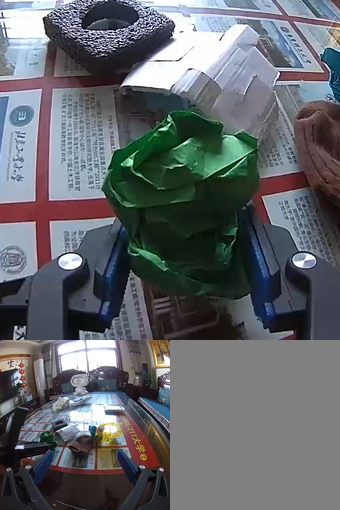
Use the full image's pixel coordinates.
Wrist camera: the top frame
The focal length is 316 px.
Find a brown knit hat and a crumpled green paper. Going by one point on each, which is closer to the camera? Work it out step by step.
Brown knit hat: at (339, 161), depth ~ 16.3 cm
Crumpled green paper: at (185, 186), depth ~ 9.1 cm
Depths: 9.1 < 16.3
Answer: crumpled green paper
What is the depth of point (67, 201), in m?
0.135
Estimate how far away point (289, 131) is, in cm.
19.0
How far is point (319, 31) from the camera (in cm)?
28.5
